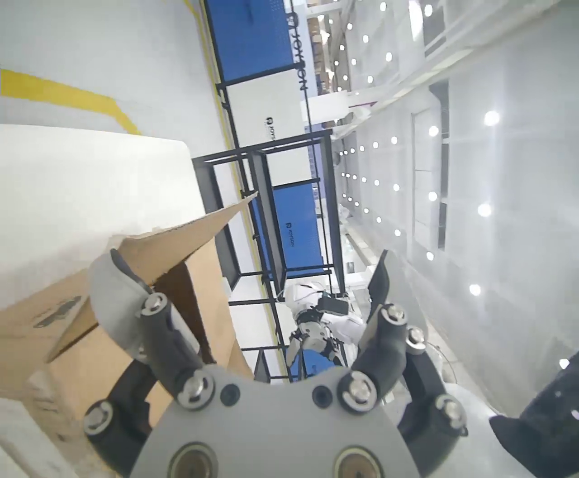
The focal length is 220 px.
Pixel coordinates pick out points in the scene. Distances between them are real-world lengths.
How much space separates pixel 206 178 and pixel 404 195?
225.13 inches

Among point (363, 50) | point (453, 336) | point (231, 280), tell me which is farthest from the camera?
point (363, 50)

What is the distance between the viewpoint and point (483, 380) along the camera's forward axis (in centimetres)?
377.4

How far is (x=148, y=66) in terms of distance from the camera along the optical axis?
143.9cm

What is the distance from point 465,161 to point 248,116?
158.16 inches

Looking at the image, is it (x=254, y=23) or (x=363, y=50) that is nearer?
(x=254, y=23)

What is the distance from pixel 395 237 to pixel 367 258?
3.172 feet

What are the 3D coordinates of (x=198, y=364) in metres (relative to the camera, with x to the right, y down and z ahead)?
(-0.026, 0.040, 0.071)

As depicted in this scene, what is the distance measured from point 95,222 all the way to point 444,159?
18.754ft

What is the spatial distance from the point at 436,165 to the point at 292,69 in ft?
12.377

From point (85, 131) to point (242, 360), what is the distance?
52.1 cm

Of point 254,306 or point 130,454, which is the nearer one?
point 130,454

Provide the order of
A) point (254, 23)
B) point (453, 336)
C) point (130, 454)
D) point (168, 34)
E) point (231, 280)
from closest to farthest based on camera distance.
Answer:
point (130, 454)
point (231, 280)
point (168, 34)
point (254, 23)
point (453, 336)

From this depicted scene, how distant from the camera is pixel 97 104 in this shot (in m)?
1.048

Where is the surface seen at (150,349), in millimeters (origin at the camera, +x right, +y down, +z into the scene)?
(-42, 36, 71)

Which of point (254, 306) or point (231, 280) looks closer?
point (231, 280)

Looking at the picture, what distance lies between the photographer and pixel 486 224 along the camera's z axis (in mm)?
3633

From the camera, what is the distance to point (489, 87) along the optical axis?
3.189 m

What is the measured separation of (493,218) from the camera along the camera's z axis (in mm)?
3492

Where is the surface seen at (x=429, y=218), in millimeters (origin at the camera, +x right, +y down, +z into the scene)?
(3531, -555, 4882)

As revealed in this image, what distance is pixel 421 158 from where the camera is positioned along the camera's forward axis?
4.865 metres

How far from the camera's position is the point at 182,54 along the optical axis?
192.5cm

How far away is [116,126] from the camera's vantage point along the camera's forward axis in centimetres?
116.2
